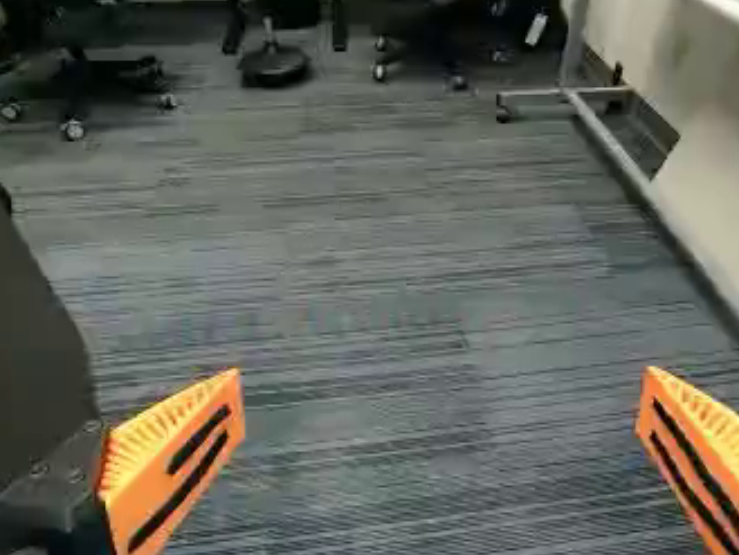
The camera's distance to point (183,255) is greater than its distance to point (706,347) by 37 centimetres.
From where the picture was taken, point (609,52) is about 217 centimetres away.
Point (400,486) appears at a camera distance of 101 centimetres.
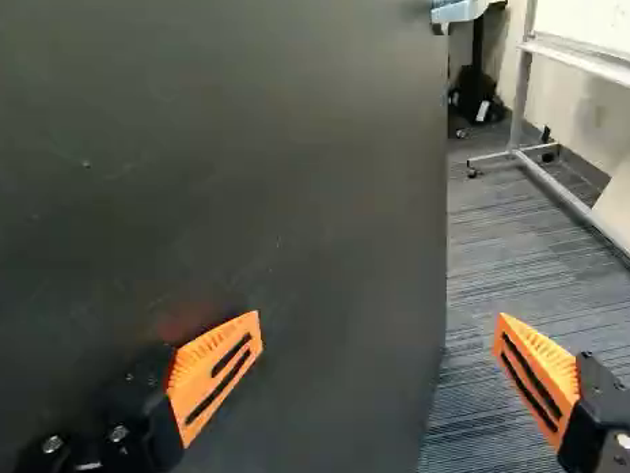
The camera's distance to point (570,128) is greater than its distance to point (122,431) by 149 centimetres.
From where the picture was taken, point (556,209) is about 143 centimetres away.
Point (611,404) appears at a camera distance of 10 centimetres.
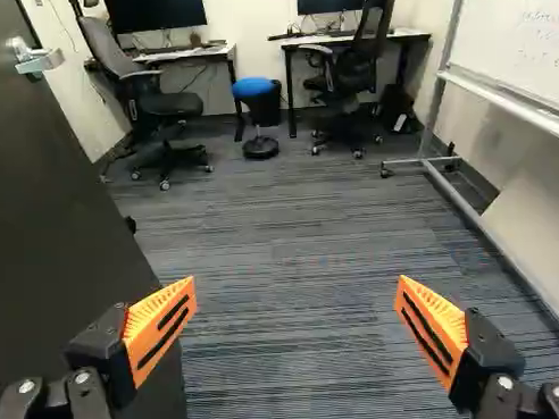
The camera's distance to point (222,158) is greater than its distance to point (175,116) by 54 centimetres.
From where the picture was taken, point (297,165) is about 219 centimetres away.
Point (350,148) appears at a camera distance of 235 centimetres.
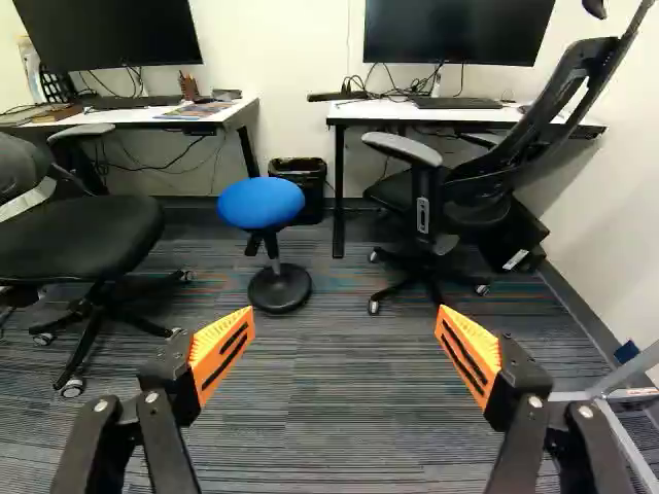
From where the picture was taken, the blue stool at pixel (262,204) is about 83 centimetres away.
Point (367,91) appears at a camera distance of 140 centimetres.
